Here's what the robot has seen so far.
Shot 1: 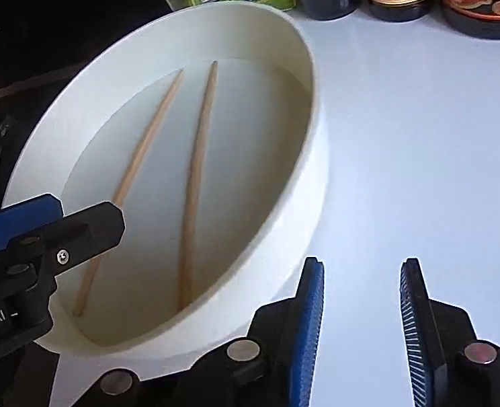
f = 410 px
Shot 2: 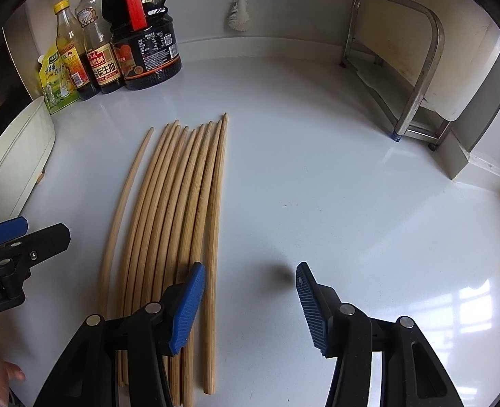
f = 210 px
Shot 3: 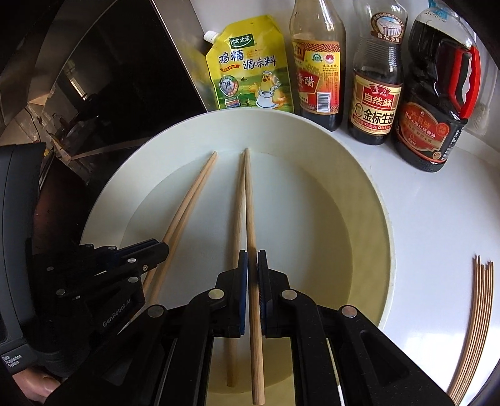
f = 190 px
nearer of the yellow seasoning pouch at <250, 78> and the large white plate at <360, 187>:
the large white plate
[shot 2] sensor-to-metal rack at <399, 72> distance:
161 millimeters
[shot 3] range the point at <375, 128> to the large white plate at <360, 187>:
140 millimeters
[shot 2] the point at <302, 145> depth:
183 millimeters
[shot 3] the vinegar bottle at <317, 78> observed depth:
171 millimeters
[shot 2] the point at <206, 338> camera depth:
103 millimeters
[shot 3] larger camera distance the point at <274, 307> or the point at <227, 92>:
the point at <227, 92>
